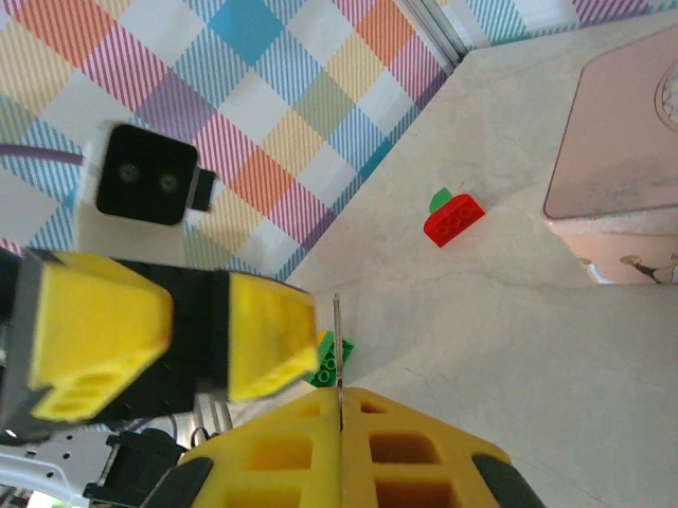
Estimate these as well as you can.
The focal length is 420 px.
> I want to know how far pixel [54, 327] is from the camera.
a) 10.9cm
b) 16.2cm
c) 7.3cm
a
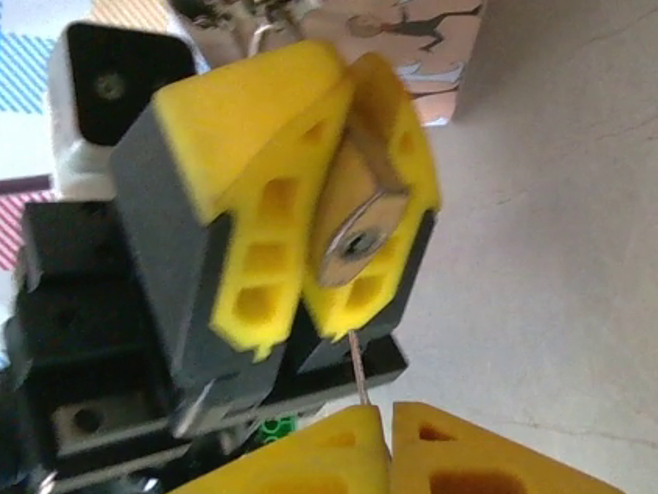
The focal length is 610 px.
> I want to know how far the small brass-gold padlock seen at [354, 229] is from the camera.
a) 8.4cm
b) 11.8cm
b
